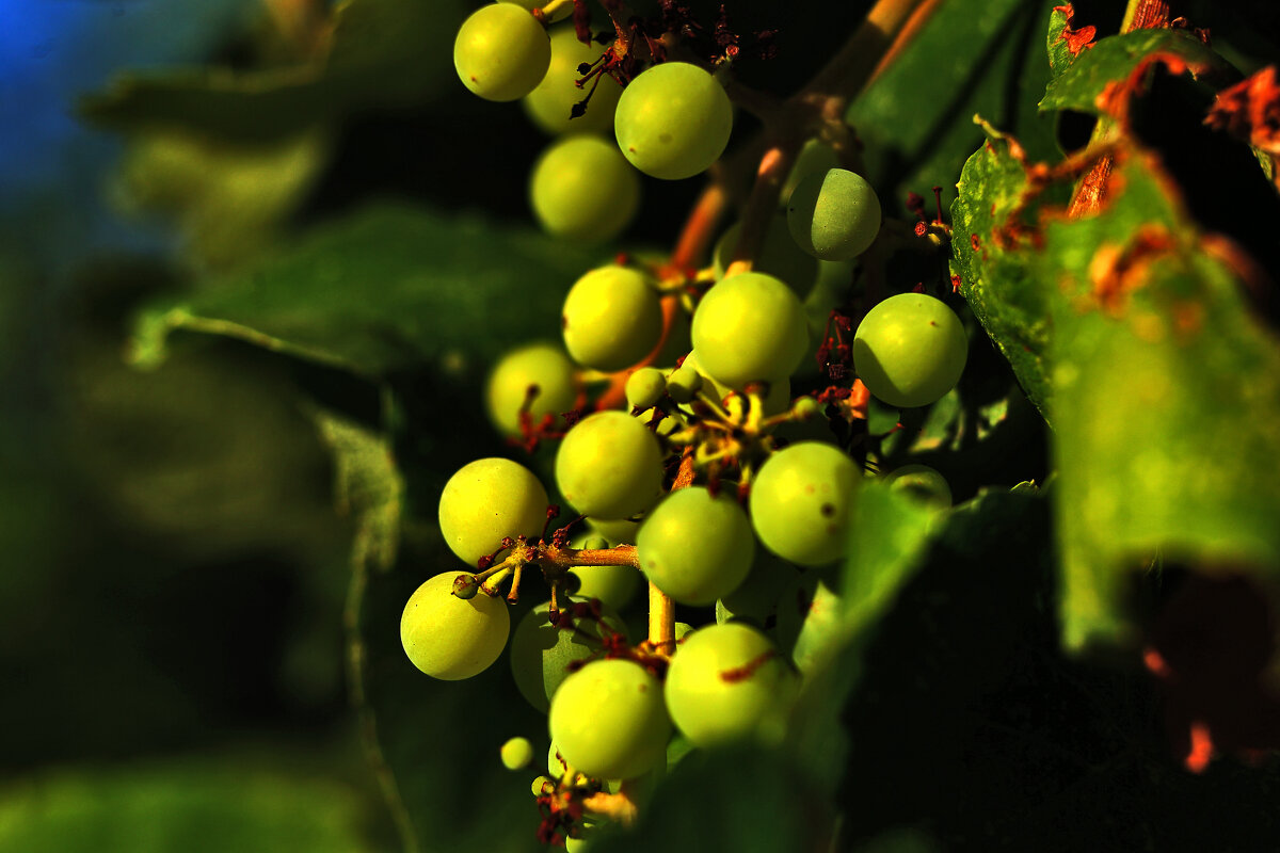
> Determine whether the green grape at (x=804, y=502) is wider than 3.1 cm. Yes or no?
No.
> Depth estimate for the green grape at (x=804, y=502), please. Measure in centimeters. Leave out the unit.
18.0
